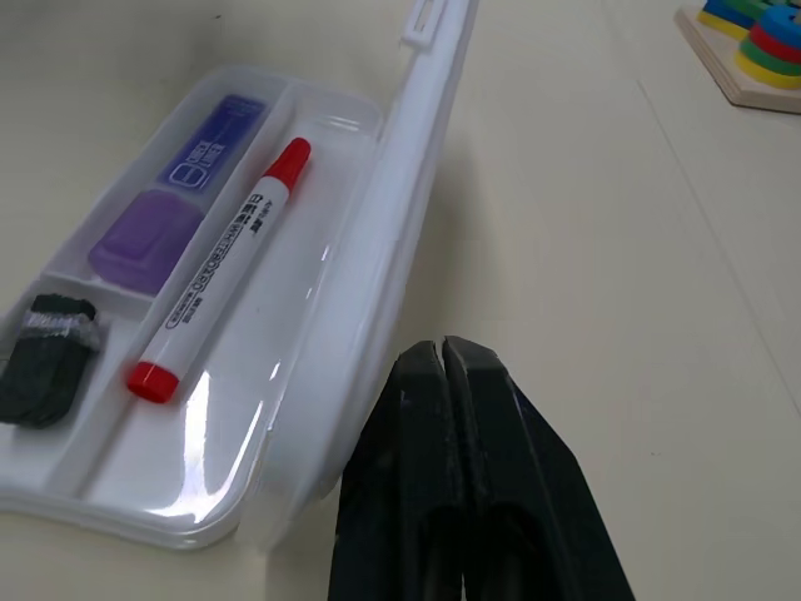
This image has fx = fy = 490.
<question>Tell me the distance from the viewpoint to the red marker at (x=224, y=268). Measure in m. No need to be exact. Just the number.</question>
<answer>0.18</answer>
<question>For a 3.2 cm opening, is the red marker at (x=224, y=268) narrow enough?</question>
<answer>Yes.</answer>
